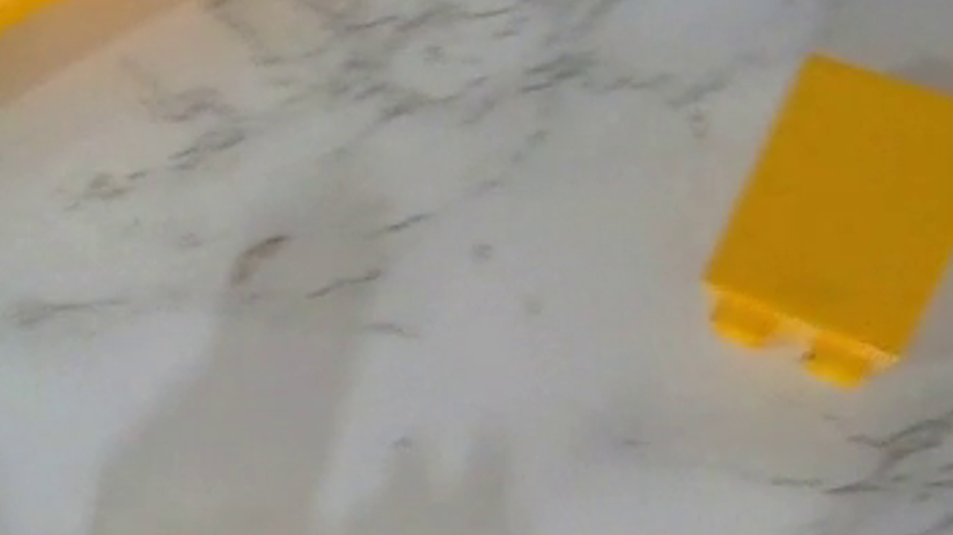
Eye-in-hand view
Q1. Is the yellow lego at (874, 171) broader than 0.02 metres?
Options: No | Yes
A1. Yes

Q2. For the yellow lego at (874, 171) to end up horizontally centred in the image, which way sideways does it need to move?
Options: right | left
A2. left

